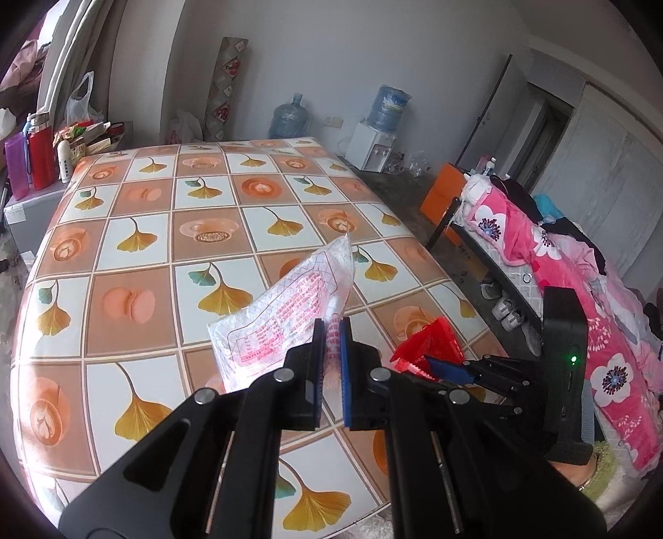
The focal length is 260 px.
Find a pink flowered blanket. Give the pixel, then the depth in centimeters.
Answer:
(551, 265), 74.4 centimeters

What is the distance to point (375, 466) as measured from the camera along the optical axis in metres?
0.154

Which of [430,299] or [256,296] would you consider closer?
[256,296]

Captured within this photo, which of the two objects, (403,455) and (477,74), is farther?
(477,74)

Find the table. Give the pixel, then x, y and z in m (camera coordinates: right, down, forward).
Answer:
(137, 299), at (-0.186, 0.034, 0.187)

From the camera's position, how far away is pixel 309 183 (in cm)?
45.7

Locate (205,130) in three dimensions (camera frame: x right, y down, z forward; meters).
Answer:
(-0.800, -0.836, 1.295)

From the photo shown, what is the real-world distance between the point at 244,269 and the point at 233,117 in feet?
5.396

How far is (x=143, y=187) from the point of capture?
0.302 m

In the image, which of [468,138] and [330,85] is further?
[468,138]

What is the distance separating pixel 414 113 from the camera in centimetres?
200.9

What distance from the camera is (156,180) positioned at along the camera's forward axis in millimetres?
323

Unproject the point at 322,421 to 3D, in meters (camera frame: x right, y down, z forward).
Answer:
(-0.008, 0.126, 0.175)

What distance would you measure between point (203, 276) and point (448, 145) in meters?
2.979

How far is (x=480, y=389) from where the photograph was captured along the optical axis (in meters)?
0.233

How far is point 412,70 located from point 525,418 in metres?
2.428

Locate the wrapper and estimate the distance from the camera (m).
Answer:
(431,344), 0.243 m

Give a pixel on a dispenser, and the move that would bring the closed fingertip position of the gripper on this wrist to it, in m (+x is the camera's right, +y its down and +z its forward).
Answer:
[373, 145], offset (0.325, -0.995, 1.763)

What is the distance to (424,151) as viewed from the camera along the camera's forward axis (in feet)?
7.885

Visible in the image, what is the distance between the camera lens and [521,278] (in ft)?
2.940

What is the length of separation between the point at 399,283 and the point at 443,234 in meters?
1.470
